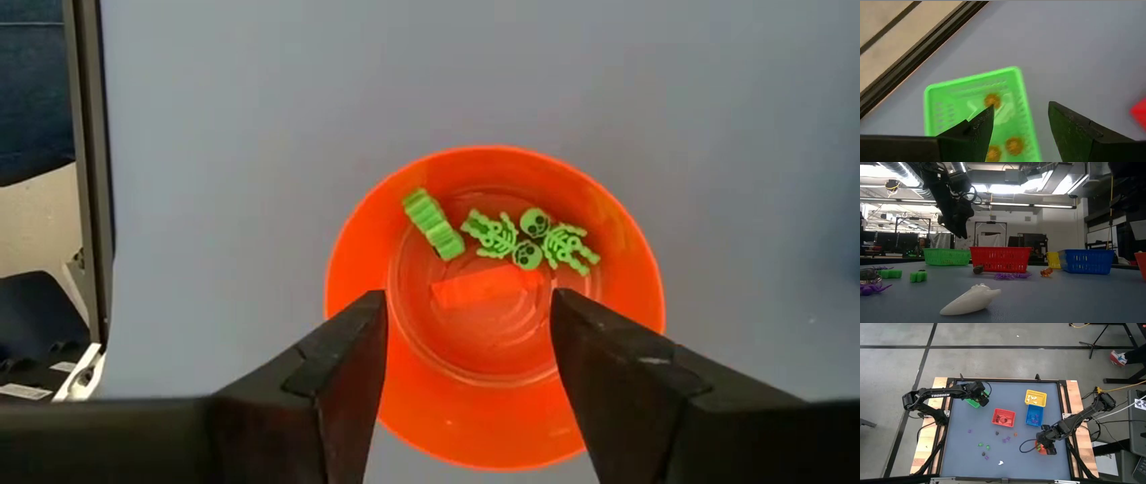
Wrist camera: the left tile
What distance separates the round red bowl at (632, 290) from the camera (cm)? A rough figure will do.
15 centimeters

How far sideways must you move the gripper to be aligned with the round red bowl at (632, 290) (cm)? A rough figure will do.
6 centimeters to the right

